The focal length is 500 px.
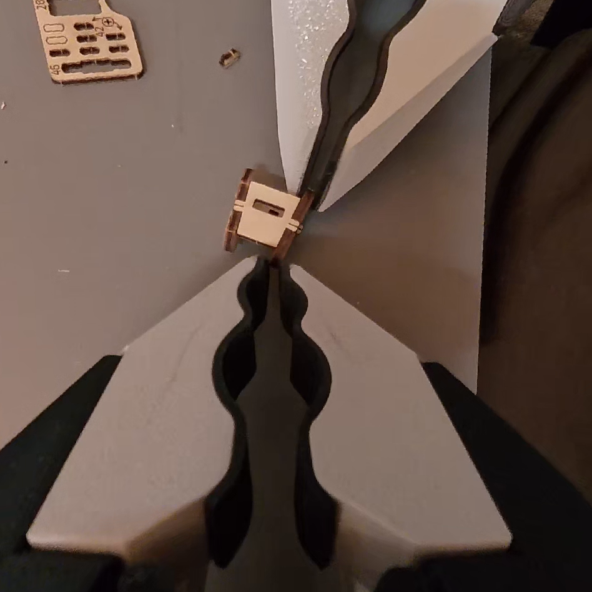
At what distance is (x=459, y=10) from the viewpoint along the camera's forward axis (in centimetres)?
12.8

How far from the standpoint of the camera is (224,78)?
17.5cm

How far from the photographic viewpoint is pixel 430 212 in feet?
0.598

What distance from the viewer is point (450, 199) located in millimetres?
185

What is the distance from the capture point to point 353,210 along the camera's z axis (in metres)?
0.174

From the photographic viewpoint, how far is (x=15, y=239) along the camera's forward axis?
0.467ft

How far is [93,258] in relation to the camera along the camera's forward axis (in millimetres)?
147

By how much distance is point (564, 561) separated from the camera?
0.062m
